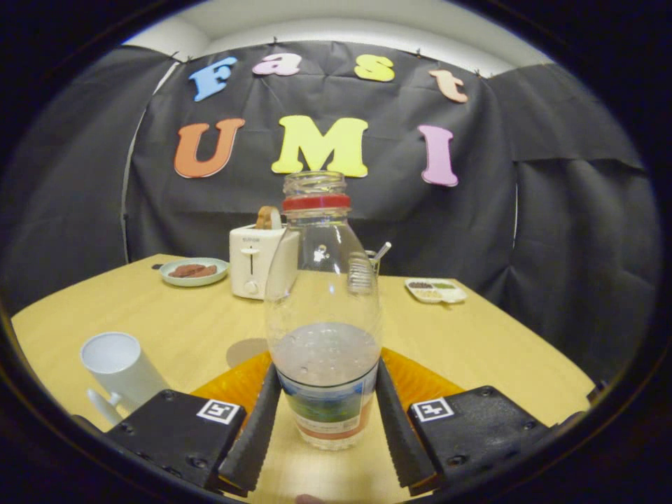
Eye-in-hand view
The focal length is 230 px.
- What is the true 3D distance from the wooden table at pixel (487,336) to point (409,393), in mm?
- Approx. 386 millimeters.
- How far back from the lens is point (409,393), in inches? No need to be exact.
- Approx. 3 inches.
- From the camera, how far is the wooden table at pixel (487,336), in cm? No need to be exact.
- Approx. 34 centimeters.
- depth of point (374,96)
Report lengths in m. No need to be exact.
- Approx. 0.74 meters.
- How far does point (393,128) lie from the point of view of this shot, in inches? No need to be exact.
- Approx. 29 inches.
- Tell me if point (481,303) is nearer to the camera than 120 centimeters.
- Yep.
